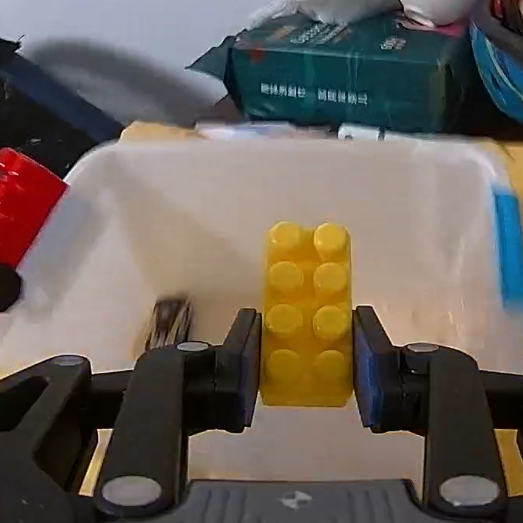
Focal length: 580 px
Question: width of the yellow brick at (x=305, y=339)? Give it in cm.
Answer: 2 cm

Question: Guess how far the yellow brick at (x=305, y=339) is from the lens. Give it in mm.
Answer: 125 mm

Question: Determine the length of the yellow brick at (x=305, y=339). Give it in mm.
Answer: 42 mm

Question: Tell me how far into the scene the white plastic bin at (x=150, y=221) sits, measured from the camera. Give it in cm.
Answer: 38 cm

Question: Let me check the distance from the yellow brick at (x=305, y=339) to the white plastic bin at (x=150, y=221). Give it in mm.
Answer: 280 mm

